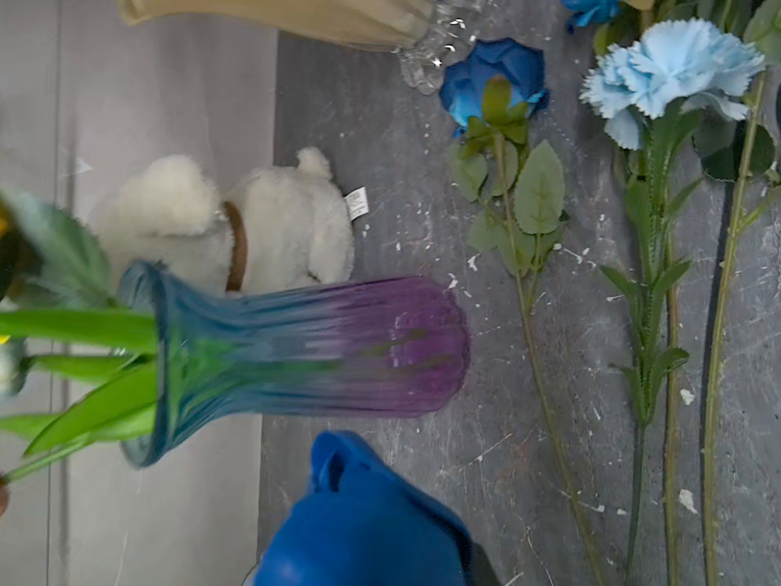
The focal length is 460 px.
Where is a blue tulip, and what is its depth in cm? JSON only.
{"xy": [501, 57], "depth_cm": 27.8}
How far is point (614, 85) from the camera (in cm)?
21.2
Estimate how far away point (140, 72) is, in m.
0.541
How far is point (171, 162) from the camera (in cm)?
35.0
